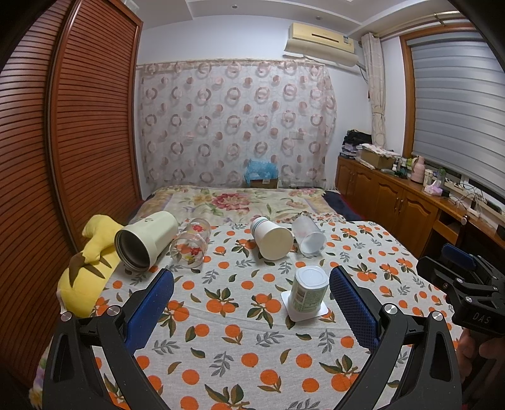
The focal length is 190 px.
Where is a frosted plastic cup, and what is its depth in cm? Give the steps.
Location: (311, 241)
Edges: (301, 215), (317, 254)
Apparent size = √((317 − 301)² + (254 − 215)²) = 42 px
Real size ≈ 9.2 cm
Distance from the camera = focal length × real size / apparent size = 190 × 9.2 / 42 = 41.6 cm
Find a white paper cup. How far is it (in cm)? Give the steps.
Location: (274, 239)
Edges: (256, 243), (287, 229)
Apparent size = √((287 − 256)² + (243 − 229)²) = 34 px
Real size ≈ 6.4 cm
Distance from the camera = focal length × real size / apparent size = 190 × 6.4 / 34 = 35.8 cm
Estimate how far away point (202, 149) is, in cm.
208.5
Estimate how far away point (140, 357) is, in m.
0.17
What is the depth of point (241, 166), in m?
2.22
